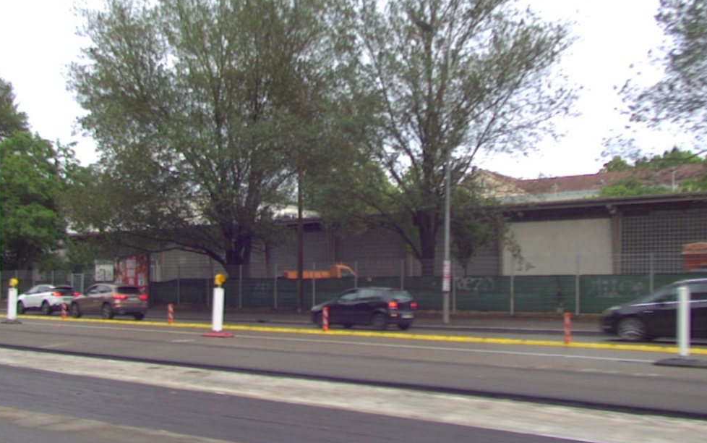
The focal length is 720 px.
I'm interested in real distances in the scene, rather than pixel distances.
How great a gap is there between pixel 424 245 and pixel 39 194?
31.4 m

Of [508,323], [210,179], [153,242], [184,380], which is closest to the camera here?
[184,380]

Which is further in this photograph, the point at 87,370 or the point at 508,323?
the point at 508,323

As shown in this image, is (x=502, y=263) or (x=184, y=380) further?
(x=502, y=263)

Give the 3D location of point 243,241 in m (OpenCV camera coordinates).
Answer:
(-6.17, 1.09, 39.93)

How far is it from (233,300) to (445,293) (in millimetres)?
14706

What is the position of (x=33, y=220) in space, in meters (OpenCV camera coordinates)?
(-22.08, -0.10, 48.36)

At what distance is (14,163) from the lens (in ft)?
173

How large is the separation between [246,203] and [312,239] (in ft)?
55.3

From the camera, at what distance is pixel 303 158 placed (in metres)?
29.4

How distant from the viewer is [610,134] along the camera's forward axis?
25.3 m

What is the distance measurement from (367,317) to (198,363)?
11.3 meters

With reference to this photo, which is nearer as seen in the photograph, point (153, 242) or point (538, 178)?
point (538, 178)

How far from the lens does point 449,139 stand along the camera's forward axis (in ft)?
88.3

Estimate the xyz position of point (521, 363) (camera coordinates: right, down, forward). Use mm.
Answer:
(2954, 2444, 12874)

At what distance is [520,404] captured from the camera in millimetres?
9071

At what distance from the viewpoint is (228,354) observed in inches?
589

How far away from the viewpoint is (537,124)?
25449 millimetres

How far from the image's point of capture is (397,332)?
23350 millimetres

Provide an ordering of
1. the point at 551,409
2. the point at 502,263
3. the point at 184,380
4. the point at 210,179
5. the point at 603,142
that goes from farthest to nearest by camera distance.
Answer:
the point at 502,263
the point at 210,179
the point at 603,142
the point at 184,380
the point at 551,409

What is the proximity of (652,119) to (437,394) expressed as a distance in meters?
15.2

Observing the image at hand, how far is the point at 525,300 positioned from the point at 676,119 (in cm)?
833

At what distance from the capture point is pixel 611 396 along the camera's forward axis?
30.1 ft
